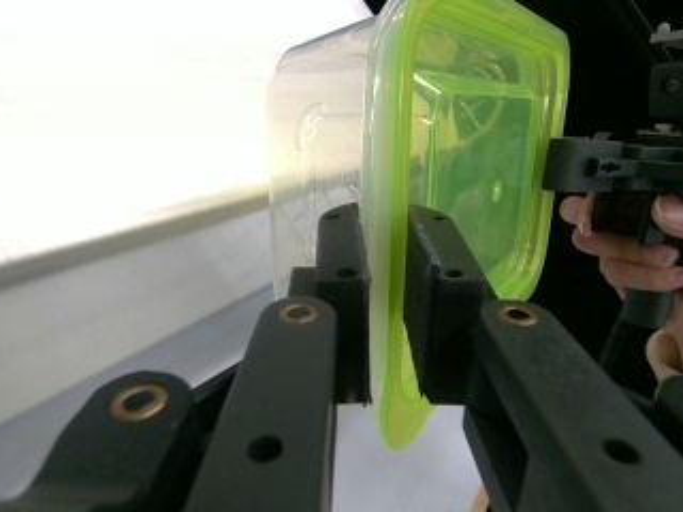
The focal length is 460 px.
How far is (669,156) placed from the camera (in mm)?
224

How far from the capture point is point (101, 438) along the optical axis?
2.06 inches

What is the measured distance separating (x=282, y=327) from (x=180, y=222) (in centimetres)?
33.0

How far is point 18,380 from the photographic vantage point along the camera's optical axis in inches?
10.08

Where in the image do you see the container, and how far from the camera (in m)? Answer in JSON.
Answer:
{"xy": [464, 139], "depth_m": 0.190}

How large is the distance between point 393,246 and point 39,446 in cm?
25.7

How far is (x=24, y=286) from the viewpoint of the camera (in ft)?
0.917

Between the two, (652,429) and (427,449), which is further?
(427,449)

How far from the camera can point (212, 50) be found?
502 mm

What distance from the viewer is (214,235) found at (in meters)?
0.394

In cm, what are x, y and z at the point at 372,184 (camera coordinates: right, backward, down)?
(0.7, -10.6, -1.6)

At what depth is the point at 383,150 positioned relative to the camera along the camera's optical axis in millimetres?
103

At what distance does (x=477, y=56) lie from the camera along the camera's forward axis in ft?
0.581

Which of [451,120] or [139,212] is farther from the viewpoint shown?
[139,212]

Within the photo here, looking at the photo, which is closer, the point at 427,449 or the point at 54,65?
the point at 54,65

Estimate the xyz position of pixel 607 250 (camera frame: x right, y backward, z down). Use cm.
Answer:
(16.0, -27.4, -0.3)

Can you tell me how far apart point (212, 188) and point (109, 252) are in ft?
0.387

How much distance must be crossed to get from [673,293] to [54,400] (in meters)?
0.372
